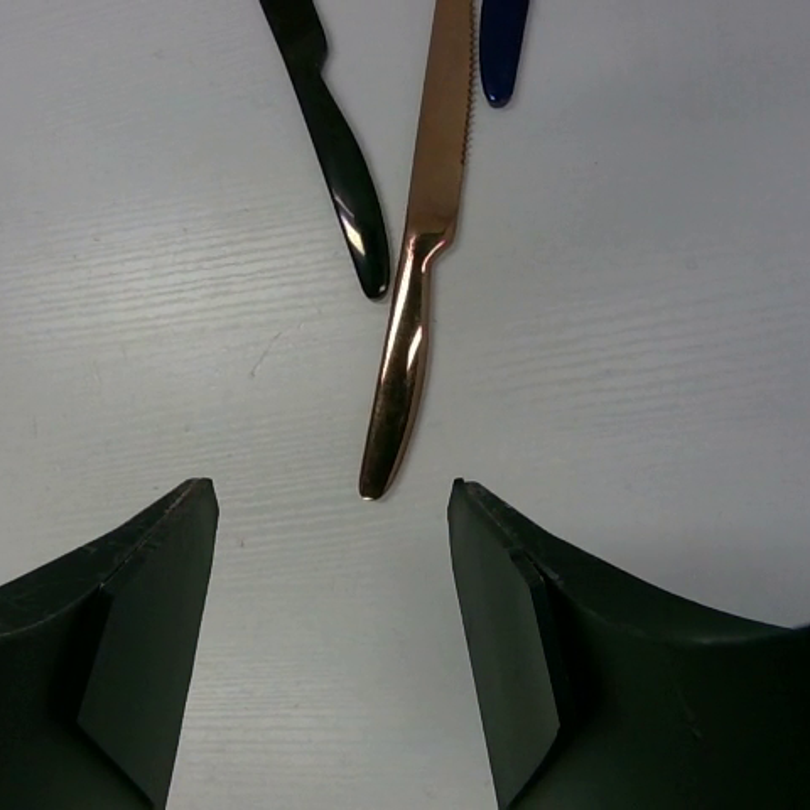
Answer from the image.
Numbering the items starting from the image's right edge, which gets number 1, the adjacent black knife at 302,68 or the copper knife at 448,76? The copper knife.
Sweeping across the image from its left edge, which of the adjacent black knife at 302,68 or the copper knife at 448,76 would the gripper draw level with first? The adjacent black knife.
